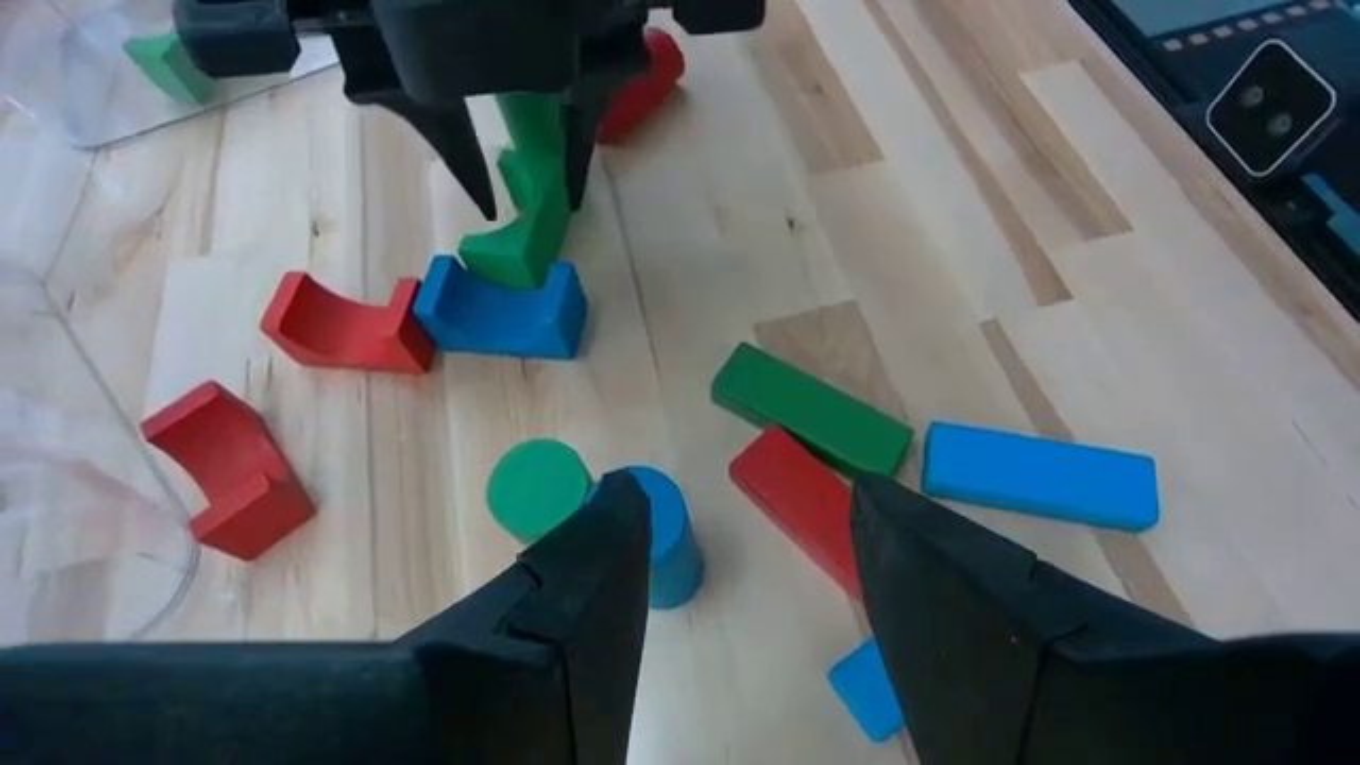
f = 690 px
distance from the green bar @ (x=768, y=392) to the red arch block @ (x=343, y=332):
183 mm
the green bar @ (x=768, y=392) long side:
74 mm
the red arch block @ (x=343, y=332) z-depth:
293 mm
